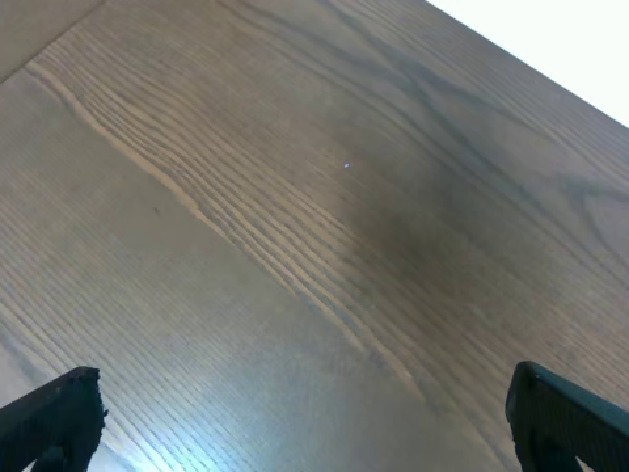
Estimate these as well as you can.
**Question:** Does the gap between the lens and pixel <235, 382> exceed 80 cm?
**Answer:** no

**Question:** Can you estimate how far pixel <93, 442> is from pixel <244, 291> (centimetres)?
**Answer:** 28.6 cm

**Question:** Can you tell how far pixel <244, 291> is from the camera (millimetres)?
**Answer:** 377 mm

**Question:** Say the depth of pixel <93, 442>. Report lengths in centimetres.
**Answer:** 9.1 cm

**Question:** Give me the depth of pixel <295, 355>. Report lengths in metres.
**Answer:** 0.364 m

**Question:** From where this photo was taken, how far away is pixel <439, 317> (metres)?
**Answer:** 0.384 m

